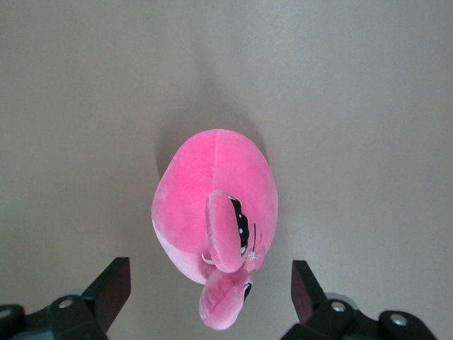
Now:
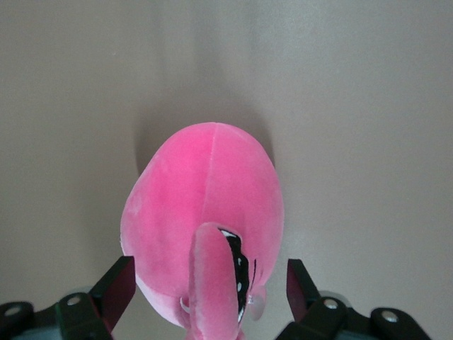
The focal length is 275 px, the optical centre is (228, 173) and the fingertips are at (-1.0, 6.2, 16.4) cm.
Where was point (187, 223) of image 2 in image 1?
[202, 198]
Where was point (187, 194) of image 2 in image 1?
[201, 178]
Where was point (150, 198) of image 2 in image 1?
[173, 185]
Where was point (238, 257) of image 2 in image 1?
[239, 213]
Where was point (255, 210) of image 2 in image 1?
[251, 186]
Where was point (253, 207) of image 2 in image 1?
[250, 185]
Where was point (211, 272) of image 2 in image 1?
[220, 214]
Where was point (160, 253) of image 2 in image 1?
[184, 222]
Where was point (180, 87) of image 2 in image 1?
[187, 106]
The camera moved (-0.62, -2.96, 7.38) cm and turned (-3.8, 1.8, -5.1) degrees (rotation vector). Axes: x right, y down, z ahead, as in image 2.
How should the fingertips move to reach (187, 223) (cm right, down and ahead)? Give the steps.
Same point in image 1: (202, 198)
Lens distortion: small
Corrected for the turn = (202, 198) rotated by (3.8, -1.8, 5.1) degrees = (192, 177)
Parallax in y = 177 - 223 = -46 px
Pixels from centre = 177 - 173 = 4 px
Depth = (focal length * move down - pixels from centre * move ahead) / parallax = (275 * (-2.96) - 4 * 7.38) / (-46) = (-814 - 29.52) / (-46) = -843.52 / (-46) = 18.3 cm
Right of the camera = (x - centre x) * depth / focal length = (187 - 228) * 18.3 / 275 = -2.7 cm
Down from the camera = (y - centre y) * depth / focal length = (223 - 173) * 18.3 / 275 = 3.3 cm
From the fingertips = (right, down, depth) - fingertips = (-2.7, 3.3, 18.3) - (-1.0, 6.2, 16.4) = (-1.7, -2.9, 1.9) cm
If I closed now, would that point be between the fingertips? no
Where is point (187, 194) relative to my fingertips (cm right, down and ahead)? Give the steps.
Same point in image 1: (201, 178)
Lens distortion: small
Corrected for the turn = (201, 178) rotated by (3.8, -1.8, 5.1) degrees = (193, 157)
Parallax in y = 157 - 194 = -37 px
Pixels from centre = 157 - 173 = -16 px
Depth = (focal length * move down - pixels from centre * move ahead) / parallax = (275 * (-2.96) - (-16) * 7.38) / (-37) = (-814 - (-118.08)) / (-37) = -695.92 / (-37) = 18.8 cm
Right of the camera = (x - centre x) * depth / focal length = (187 - 228) * 18.8 / 275 = -2.8 cm
Down from the camera = (y - centre y) * depth / focal length = (194 - 173) * 18.8 / 275 = 1.4 cm
From the fingertips = (right, down, depth) - fingertips = (-2.8, 1.4, 18.8) - (-1.0, 6.2, 16.4) = (-1.8, -4.8, 2.4) cm
If I closed now, would that point be between the fingertips? no
